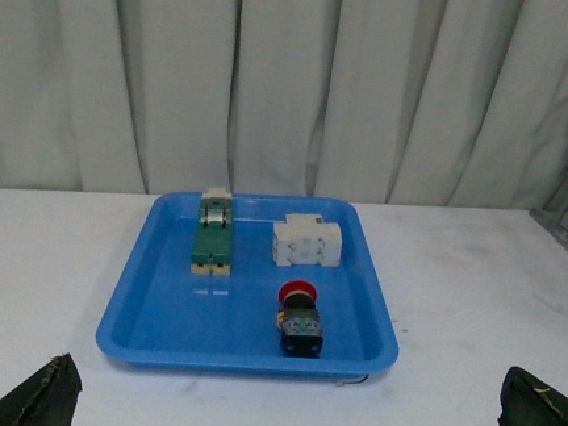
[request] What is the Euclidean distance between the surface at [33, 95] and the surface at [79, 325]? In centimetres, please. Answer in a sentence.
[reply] Taking depth into account, the surface at [33, 95] and the surface at [79, 325] are 34.8 centimetres apart.
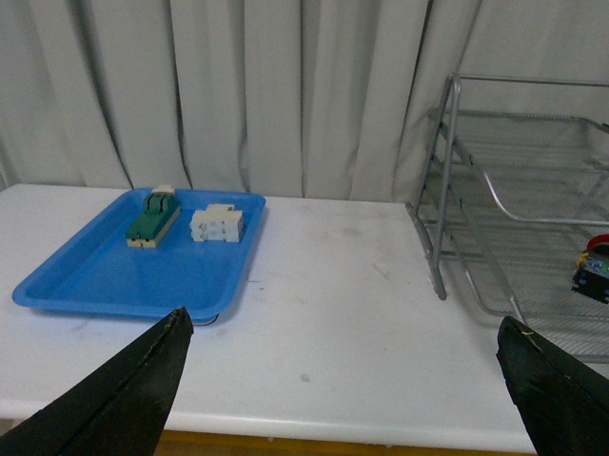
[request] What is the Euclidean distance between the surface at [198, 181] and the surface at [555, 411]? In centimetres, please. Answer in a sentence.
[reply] Taking depth into account, the surface at [198, 181] and the surface at [555, 411] are 72.8 centimetres apart.
